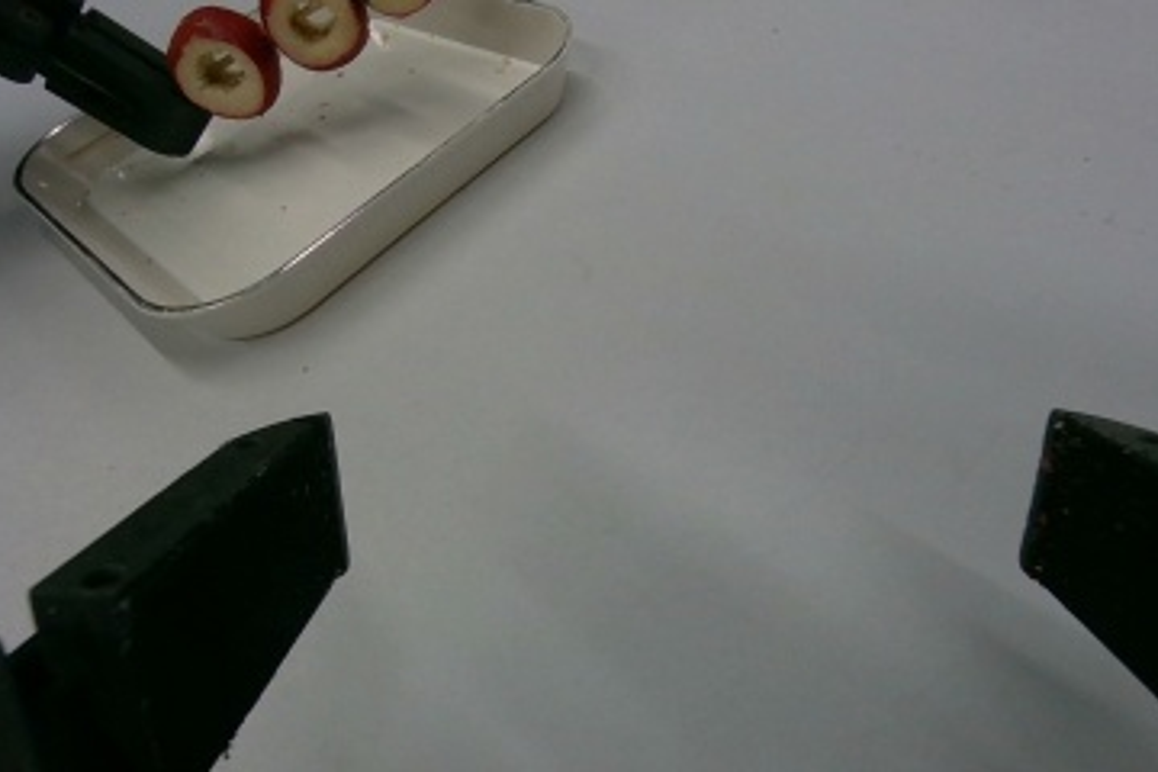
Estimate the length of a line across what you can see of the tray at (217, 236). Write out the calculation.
Real size ~ 14.1 cm
Edges: (74, 256), (558, 99)
Apparent size = sqrt((558 - 74)**2 + (256 - 99)**2) = 509 px
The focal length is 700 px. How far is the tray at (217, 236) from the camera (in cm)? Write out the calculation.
Distance from the camera = focal length * real size / apparent size = 700 * 14.1 / 509 = 19.4 cm
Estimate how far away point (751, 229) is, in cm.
17.2
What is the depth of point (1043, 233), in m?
0.154
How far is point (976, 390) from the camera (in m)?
0.134
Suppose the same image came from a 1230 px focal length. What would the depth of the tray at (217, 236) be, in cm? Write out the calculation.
Distance from the camera = focal length * real size / apparent size = 1230 * 14.1 / 509 = 34.1 cm
